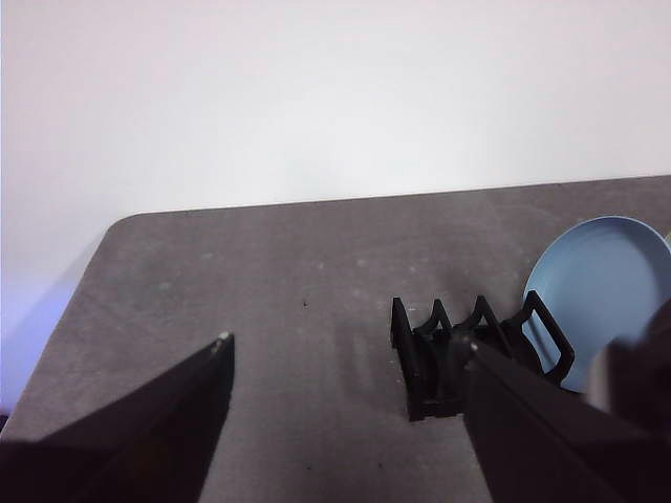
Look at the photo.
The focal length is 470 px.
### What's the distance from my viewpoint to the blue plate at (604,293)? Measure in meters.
0.553 m

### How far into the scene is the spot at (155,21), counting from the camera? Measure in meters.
0.721 m

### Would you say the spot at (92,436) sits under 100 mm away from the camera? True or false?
true

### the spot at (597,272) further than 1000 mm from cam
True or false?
false

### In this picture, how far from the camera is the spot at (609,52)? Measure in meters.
0.823 m

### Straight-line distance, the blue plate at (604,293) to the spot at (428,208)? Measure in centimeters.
39.1 cm

